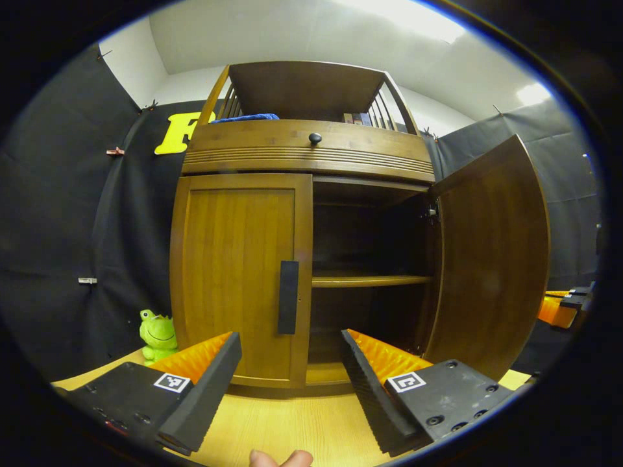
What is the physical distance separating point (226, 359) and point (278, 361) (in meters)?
0.327

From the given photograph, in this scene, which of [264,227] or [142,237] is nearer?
[264,227]

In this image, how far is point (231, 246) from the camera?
0.361 metres

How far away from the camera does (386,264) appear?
666 mm

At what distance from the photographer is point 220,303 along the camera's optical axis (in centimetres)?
34.7

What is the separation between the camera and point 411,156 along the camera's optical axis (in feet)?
1.401

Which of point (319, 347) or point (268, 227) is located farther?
point (319, 347)

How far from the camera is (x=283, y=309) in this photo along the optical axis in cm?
32.2

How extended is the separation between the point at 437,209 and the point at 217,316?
519 mm

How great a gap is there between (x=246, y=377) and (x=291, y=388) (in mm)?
116

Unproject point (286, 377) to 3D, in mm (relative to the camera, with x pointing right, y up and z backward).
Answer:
(-44, -360, -350)

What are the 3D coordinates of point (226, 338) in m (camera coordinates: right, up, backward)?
(-0.059, -0.087, -0.123)

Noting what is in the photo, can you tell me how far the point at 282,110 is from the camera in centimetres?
80.7

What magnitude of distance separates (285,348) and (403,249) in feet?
1.402

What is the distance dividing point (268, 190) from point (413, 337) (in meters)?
0.516

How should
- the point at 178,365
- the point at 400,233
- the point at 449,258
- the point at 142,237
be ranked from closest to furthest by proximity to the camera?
1. the point at 178,365
2. the point at 449,258
3. the point at 400,233
4. the point at 142,237

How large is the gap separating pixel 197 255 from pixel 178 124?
983 millimetres

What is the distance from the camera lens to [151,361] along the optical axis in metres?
0.353

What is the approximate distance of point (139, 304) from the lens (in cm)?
69.0

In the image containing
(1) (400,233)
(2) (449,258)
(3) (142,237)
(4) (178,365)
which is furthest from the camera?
(3) (142,237)

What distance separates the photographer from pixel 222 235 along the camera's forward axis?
361 mm

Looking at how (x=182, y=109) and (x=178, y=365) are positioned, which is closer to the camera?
(x=178, y=365)

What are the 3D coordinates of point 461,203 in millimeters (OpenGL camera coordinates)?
(290, 64, -320)
